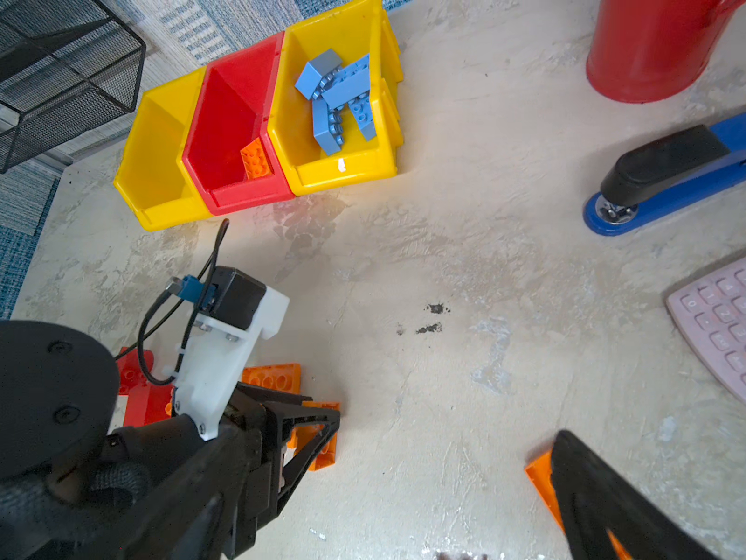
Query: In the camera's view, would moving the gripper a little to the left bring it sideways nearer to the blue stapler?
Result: No
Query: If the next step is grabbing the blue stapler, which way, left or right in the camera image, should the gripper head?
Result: Right
